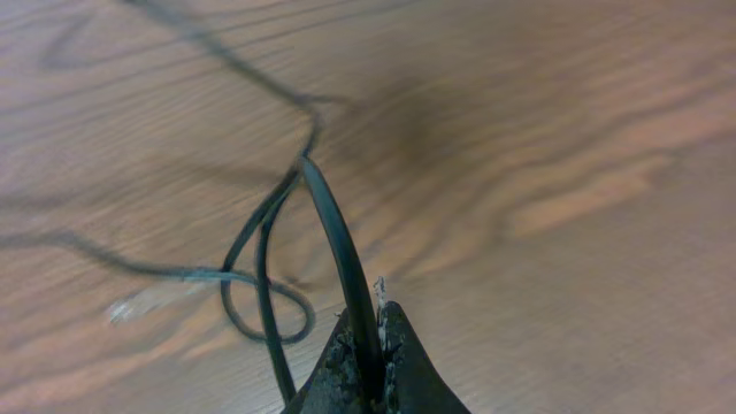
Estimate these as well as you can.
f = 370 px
- How far are pixel (135, 252) and pixel (170, 284) from each other, in millimeters? Leave out the unit.
= 36
- Between pixel (627, 56) and pixel (283, 252), what's the distance, in millimeters? Leave out the unit.
= 280
- what depth is pixel (283, 252) at
I need it in millimeters. Leave out the unit.
= 251
- Find the distance between pixel (470, 121) and the camera. I need it in millimeters. Leave out the unit.
= 262
